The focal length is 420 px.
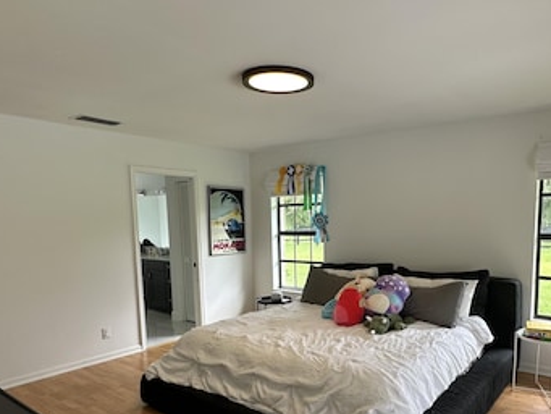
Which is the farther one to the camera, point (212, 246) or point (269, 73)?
point (212, 246)

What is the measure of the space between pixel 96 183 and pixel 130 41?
236 centimetres

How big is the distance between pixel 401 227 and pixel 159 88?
8.25ft

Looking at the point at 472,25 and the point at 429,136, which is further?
the point at 429,136

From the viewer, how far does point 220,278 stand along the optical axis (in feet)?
17.7

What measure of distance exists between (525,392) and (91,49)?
3.80 meters

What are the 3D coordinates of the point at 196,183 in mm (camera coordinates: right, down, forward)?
(-875, -224, 5190)

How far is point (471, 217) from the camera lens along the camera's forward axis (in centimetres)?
367

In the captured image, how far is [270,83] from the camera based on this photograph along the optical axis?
273cm

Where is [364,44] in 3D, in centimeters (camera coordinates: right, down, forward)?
(48, -82, 226)

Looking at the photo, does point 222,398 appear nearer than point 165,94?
Yes

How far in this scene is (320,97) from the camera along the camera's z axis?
126 inches

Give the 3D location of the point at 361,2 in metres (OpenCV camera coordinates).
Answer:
(0.38, -0.84, 1.87)

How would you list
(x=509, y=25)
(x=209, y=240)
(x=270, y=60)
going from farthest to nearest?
(x=209, y=240)
(x=270, y=60)
(x=509, y=25)

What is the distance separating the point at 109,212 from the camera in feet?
14.7

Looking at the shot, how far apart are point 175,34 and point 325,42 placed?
0.74 meters

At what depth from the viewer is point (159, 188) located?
7.37 metres

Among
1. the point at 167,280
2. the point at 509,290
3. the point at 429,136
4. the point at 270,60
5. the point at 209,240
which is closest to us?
the point at 270,60

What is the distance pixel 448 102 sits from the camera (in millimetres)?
3223

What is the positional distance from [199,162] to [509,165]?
11.2 ft

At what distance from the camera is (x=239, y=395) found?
2541 millimetres

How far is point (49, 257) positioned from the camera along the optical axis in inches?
161

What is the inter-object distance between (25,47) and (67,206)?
1985 mm
